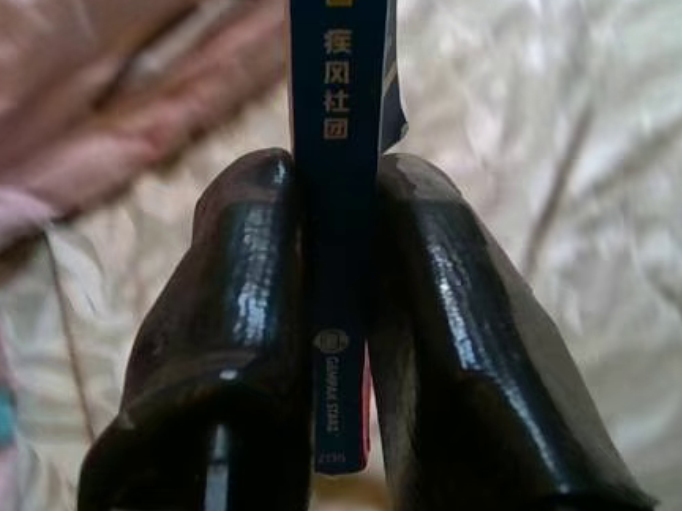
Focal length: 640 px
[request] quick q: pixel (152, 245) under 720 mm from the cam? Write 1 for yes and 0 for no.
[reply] 1
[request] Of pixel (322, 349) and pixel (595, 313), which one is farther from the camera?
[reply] Pixel (595, 313)
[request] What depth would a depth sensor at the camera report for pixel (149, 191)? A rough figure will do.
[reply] About 388 mm
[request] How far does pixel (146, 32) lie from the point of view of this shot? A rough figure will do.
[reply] About 381 mm
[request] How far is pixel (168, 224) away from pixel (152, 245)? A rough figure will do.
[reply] About 16 mm
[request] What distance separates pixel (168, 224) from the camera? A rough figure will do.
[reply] About 378 mm
